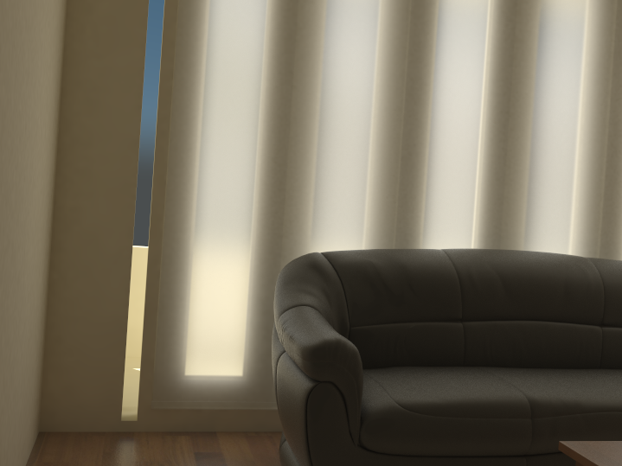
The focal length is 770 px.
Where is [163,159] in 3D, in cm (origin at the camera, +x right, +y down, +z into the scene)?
(-67, -33, 345)

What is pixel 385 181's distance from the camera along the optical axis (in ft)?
12.0

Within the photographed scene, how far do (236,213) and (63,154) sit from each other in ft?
2.65

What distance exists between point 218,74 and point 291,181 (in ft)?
1.94

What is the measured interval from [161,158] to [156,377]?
987 mm

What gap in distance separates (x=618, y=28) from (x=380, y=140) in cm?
140

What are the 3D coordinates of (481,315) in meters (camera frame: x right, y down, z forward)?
(0.74, 0.36, 3.35)

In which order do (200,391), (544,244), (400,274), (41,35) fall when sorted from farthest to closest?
(544,244) > (200,391) > (400,274) > (41,35)

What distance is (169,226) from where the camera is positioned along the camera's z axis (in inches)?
136

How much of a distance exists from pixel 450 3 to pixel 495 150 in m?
0.75

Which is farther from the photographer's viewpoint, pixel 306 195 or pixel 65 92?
pixel 306 195

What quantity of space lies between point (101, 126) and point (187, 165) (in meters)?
0.41

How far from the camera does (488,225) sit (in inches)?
149

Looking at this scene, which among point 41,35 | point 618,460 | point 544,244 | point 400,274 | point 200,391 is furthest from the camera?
point 544,244

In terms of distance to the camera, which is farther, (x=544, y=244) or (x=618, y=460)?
(x=544, y=244)

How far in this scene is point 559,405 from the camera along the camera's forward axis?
2.79 meters

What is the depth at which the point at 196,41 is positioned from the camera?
3.43 m

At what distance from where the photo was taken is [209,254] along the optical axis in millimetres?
3501

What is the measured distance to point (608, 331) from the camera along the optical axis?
11.4 ft

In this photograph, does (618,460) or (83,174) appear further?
(83,174)

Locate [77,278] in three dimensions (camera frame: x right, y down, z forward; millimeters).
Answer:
(-1034, 202, 3399)

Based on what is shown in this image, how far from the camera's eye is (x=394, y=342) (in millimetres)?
3248

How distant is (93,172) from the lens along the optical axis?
3.38 meters
